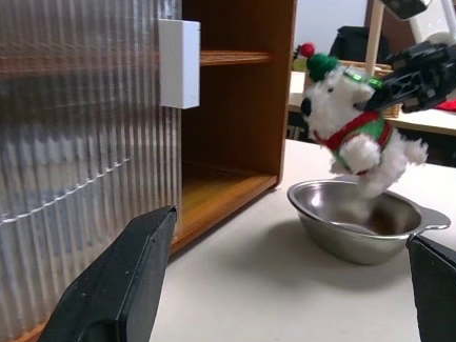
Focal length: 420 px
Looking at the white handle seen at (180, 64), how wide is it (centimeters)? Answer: Somewhere near 2.7 cm.
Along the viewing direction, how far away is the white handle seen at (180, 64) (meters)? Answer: Around 0.271 m.
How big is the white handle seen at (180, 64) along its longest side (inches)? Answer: My estimate is 2.2 in.
